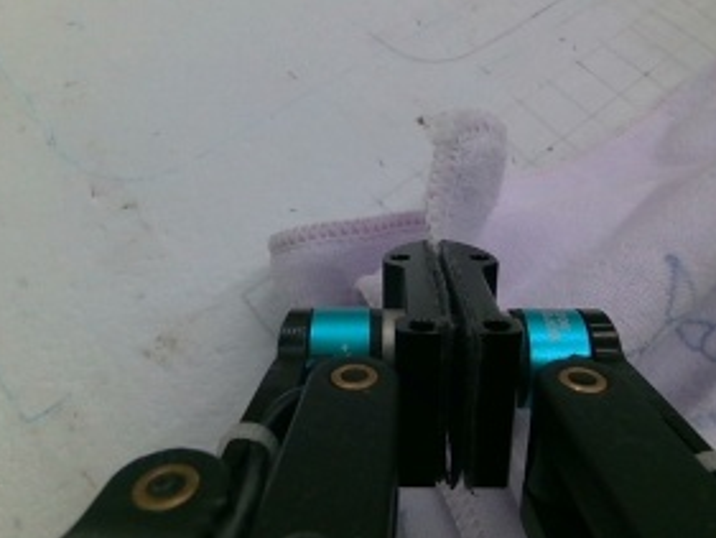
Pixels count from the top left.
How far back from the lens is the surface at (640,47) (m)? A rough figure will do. about 0.24 m
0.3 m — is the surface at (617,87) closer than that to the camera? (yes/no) yes
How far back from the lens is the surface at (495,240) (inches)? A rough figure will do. about 7 in
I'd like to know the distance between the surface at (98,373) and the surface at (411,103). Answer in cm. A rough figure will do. about 15 cm
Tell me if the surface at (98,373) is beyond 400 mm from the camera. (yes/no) no
